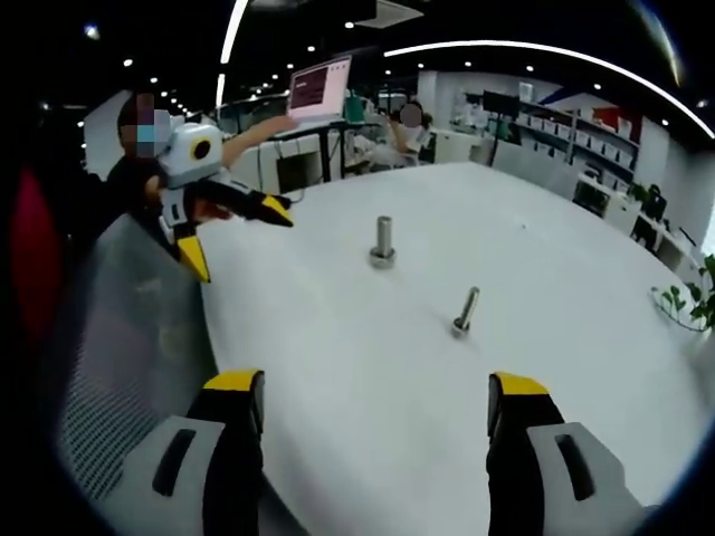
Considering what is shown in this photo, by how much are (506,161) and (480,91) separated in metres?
3.32

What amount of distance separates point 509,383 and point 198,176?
0.31m

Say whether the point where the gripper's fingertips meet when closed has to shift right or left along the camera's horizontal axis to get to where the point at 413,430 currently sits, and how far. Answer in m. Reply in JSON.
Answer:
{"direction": "right", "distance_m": 0.034}

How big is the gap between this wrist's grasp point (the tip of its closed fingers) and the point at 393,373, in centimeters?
7.9

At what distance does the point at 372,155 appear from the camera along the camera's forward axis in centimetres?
205.2

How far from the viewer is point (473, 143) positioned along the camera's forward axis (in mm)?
2721

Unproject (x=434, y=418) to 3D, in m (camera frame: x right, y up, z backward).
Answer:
(0.055, -0.118, -0.160)

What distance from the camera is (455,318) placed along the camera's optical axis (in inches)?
9.63

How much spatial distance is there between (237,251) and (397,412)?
34.2 cm

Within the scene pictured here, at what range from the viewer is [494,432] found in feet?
0.19

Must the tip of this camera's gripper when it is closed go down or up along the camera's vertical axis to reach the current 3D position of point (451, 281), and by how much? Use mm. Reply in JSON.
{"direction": "up", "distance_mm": 50}

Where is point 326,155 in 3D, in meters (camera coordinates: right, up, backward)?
(-0.164, 0.492, -0.905)

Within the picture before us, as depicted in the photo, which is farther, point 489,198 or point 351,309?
point 489,198

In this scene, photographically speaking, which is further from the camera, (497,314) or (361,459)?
(497,314)

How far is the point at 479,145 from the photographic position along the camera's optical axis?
2727mm

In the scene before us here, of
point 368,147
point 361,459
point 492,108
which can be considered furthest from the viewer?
point 492,108

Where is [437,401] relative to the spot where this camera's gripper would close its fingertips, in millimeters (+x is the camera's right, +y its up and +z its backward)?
(56, -47, -47)

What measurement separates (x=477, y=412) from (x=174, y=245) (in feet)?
0.99

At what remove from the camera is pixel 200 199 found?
8.79 inches

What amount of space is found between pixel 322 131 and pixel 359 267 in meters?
0.59

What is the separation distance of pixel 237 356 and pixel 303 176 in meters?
2.19

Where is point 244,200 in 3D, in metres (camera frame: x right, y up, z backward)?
(-0.144, 0.086, -0.246)

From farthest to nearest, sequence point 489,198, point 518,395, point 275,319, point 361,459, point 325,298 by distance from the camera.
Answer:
point 489,198 → point 325,298 → point 275,319 → point 361,459 → point 518,395

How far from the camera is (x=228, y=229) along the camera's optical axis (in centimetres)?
42.8

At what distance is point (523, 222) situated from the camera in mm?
450

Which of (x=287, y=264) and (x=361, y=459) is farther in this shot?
(x=287, y=264)

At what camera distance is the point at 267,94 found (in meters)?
3.31
